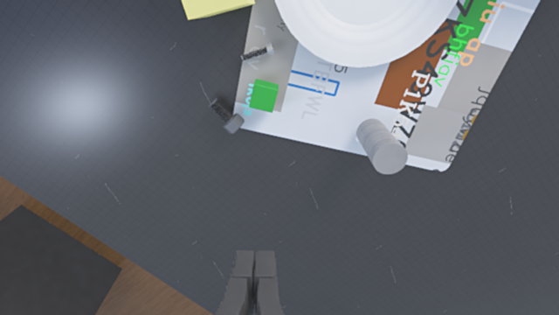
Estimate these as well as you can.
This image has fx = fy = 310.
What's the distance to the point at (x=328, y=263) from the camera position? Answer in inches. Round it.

Close to 21 inches.

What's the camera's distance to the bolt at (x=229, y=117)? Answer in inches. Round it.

The bolt at (x=229, y=117) sits about 16 inches away.

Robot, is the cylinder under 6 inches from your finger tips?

no

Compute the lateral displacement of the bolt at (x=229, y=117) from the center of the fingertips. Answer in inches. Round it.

2 inches to the left, roughly.

